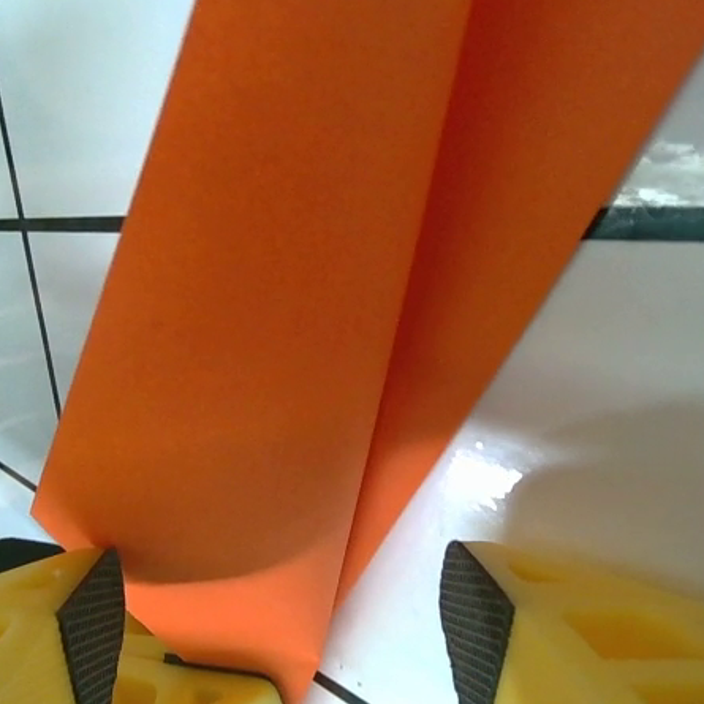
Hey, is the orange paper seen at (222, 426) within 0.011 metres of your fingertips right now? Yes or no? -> No.
